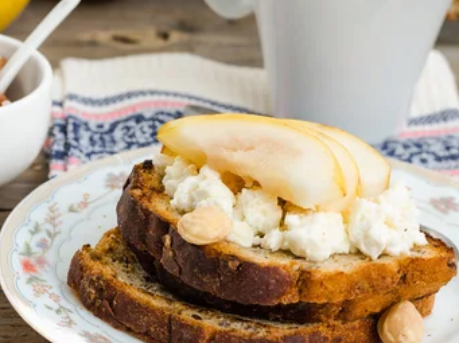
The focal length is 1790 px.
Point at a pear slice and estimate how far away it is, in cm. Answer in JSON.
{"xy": [260, 154], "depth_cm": 57.9}
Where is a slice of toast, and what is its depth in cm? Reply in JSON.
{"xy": [206, 326], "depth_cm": 55.9}
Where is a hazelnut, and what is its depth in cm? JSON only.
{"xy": [401, 327], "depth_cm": 56.6}
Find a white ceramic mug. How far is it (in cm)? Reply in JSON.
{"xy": [341, 8], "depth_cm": 70.1}
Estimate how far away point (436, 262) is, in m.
0.578
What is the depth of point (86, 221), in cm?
63.2
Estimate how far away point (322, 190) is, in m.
0.566
